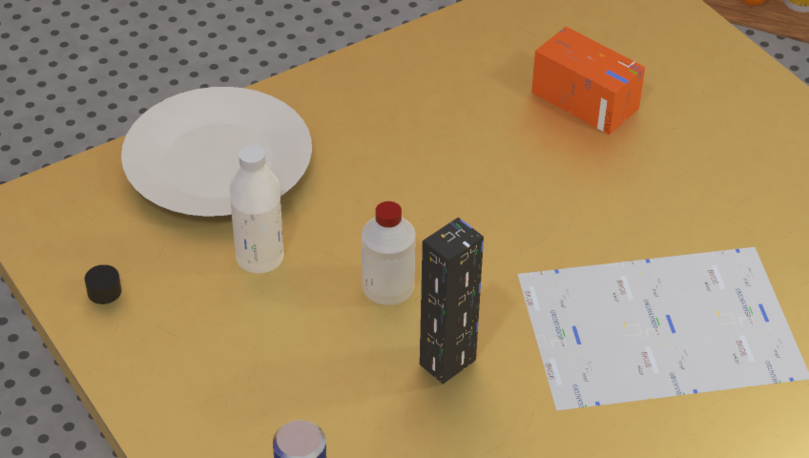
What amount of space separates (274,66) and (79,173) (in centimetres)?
120.1

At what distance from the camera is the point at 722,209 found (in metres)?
2.062

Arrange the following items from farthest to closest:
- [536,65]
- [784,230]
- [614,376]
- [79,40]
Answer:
[79,40]
[536,65]
[784,230]
[614,376]

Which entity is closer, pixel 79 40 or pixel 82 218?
pixel 82 218

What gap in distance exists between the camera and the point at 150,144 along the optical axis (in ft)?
6.952

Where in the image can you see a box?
(450, 299)

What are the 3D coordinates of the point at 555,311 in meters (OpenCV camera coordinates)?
(0.178, 0.097, 1.940)

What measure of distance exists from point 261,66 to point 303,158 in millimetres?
1205

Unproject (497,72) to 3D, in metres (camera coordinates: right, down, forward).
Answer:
(0.127, -0.214, 2.244)

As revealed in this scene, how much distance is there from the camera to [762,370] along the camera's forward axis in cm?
188.0

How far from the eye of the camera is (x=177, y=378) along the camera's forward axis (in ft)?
6.117

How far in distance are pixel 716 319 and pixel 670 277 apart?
82 mm

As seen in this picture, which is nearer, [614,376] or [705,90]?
[614,376]

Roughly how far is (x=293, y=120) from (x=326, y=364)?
1.300 feet

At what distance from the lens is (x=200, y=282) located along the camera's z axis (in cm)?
196.7

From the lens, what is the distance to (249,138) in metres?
2.139

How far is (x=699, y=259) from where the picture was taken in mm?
2002

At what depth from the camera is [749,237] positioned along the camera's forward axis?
2.029 metres
